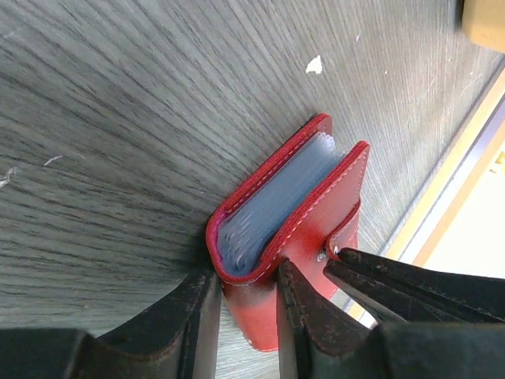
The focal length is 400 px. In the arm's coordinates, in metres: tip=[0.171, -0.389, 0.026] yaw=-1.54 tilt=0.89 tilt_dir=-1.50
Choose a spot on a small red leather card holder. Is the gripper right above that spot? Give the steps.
Small red leather card holder: at (317, 231)
Going straight down, the gripper lands at: (222, 254)
Error right in the picture ≈ 0.024 m
Error up in the picture ≈ 0.011 m
Picture right, in the arm's axes = (cos(yaw), sin(yaw)) = (cos(-1.54), sin(-1.54)) = (0.031, -1.000)
Picture up, in the arm's axes = (-sin(yaw), cos(yaw)) = (1.000, 0.031)
Move = error right × picture right + error up × picture up = 0.024 × (0.031, -1.000) + 0.011 × (1.000, 0.031) = (0.012, -0.024) m
Goal = tip + move = (0.171, -0.389) + (0.012, -0.024) = (0.183, -0.413) m
Distance to move = √(0.012² + (-0.024)²) = 0.027 m
Lined up (within 0.02 m)? 0.027 ≥ 0.02, so no
